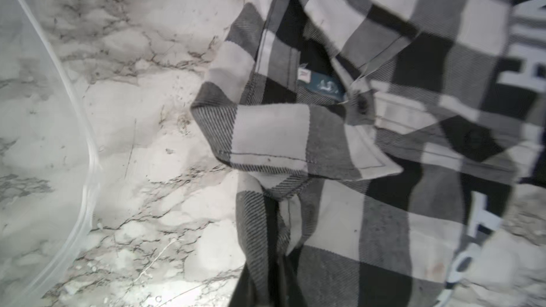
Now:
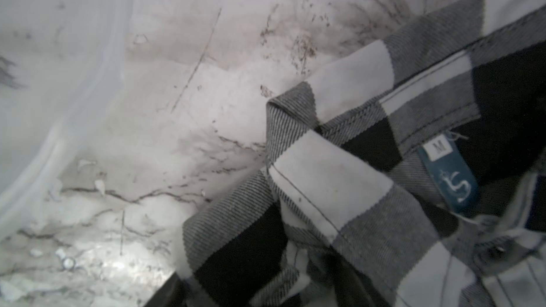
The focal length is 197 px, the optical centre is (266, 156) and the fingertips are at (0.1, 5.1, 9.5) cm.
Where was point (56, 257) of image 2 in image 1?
[87, 267]
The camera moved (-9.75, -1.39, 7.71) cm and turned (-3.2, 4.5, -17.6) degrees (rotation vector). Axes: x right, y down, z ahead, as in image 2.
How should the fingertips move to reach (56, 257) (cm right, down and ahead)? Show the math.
Same point in image 1: (87, 267)
Lens distortion: small, but non-square pixels can throw off triangulation
Estimated depth ≈ 8.8 cm
Right of the camera ≈ -9.4 cm
Down from the camera ≈ 4.3 cm
From the fingertips = (right, down, depth) - fingertips = (-9.4, 4.3, 8.8) - (0.1, 5.1, 9.5) = (-9.5, -0.8, -0.7) cm
Would closing now pinch that exact spot? no
